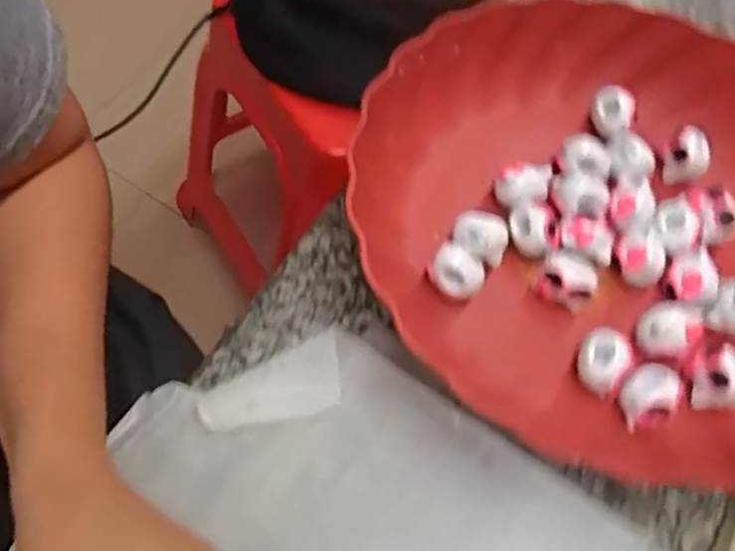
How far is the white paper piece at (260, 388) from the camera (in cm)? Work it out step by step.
Opposite edges: (201, 422), (338, 352)
True size ≈ 6.7 cm
Size in pixels = √((338 - 201)² + (422 - 352)²) = 154 px
Focal length ≈ 670 px
Depth = focal length × true size / size in pixels = 670 × 6.7 / 154 = 29.1 cm
